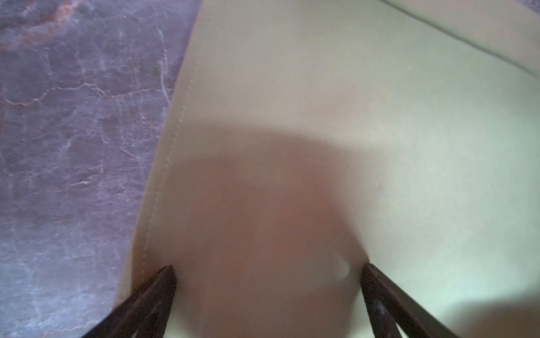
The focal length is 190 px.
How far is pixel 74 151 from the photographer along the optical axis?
0.10 meters

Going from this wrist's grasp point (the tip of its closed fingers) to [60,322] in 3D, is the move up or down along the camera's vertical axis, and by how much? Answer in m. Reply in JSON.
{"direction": "down", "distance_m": 0.023}

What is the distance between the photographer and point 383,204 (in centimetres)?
9.5

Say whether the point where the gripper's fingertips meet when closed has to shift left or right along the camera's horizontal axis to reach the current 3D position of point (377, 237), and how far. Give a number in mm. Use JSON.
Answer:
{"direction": "right", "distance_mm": 56}

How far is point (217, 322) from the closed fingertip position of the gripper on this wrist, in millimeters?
35

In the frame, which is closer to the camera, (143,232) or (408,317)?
(408,317)

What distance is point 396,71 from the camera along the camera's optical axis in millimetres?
90

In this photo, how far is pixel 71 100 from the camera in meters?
0.10

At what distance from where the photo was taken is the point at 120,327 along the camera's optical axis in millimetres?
62

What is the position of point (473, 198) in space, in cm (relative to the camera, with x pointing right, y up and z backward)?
(9.8, -1.4, -9.1)

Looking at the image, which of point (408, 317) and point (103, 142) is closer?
point (408, 317)

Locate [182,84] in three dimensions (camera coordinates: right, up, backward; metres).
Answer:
(-0.045, 0.041, -0.100)

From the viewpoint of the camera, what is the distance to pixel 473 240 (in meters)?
0.09

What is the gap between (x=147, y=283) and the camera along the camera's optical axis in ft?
0.27

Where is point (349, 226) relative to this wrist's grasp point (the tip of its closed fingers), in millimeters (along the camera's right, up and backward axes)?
(42, 22, -2)

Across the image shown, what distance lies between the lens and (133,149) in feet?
0.32

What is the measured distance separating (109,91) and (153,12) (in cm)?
4.5

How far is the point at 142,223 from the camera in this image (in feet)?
0.32

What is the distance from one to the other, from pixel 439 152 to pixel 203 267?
12.6 centimetres

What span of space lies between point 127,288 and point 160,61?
4.40 inches

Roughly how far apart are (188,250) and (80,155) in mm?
71

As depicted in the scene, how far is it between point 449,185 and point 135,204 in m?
0.15

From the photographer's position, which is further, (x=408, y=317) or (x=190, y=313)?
(x=190, y=313)

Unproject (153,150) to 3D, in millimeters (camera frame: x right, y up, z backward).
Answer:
(-60, 8, -99)
